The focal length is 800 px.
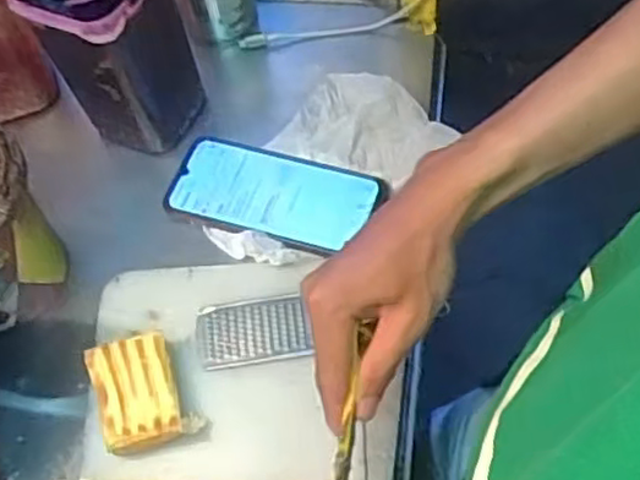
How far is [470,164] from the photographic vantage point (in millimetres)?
438

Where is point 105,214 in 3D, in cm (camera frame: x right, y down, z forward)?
(-17.3, -1.9, 67.5)

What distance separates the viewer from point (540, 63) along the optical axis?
171.7 centimetres

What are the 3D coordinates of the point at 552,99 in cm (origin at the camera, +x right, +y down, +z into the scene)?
(12.5, -7.5, 43.1)

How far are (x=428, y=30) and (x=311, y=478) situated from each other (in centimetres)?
42.8

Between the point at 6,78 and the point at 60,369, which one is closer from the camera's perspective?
the point at 60,369

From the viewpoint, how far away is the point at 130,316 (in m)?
0.622

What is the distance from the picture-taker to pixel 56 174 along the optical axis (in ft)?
2.321

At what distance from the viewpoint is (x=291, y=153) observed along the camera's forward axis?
68.4 centimetres

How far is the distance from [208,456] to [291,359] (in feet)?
0.295

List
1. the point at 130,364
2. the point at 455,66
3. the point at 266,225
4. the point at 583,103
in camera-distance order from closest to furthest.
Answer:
1. the point at 583,103
2. the point at 130,364
3. the point at 266,225
4. the point at 455,66

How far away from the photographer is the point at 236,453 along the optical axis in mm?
559

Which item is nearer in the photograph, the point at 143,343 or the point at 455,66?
the point at 143,343

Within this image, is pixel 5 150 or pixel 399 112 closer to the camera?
pixel 5 150

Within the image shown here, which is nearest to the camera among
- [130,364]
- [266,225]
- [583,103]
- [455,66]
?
[583,103]

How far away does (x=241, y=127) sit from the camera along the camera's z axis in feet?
2.334

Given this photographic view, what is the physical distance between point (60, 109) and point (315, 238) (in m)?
0.282

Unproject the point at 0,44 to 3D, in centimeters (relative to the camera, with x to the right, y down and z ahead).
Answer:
(-25.3, -15.4, 68.1)

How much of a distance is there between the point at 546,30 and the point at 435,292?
1.369 meters

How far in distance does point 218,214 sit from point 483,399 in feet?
0.921

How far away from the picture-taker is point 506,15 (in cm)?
160.5

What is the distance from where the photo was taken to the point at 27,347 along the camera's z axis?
62.7cm

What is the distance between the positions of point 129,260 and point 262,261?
0.353ft
